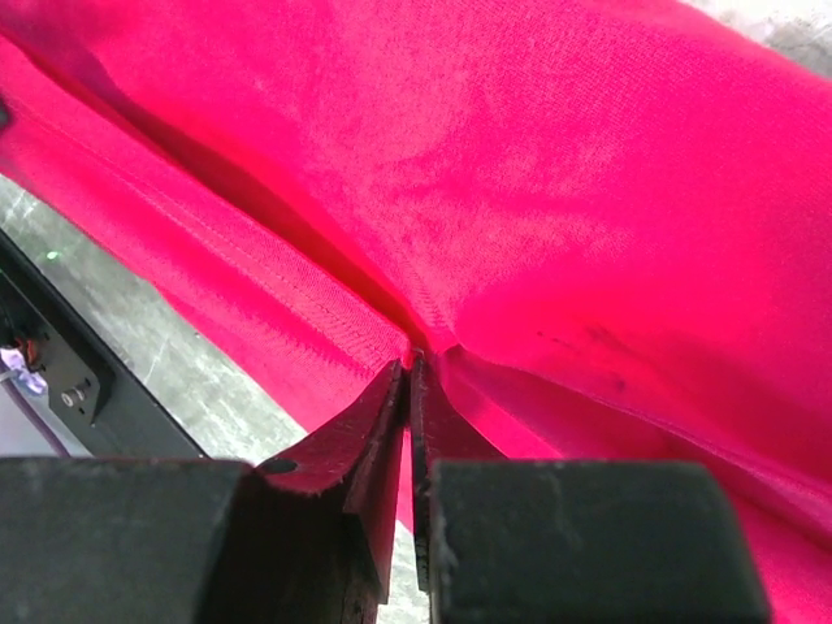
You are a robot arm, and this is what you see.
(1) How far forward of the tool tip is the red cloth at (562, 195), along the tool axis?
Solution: 0.014 meters
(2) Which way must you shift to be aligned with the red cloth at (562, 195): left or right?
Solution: right
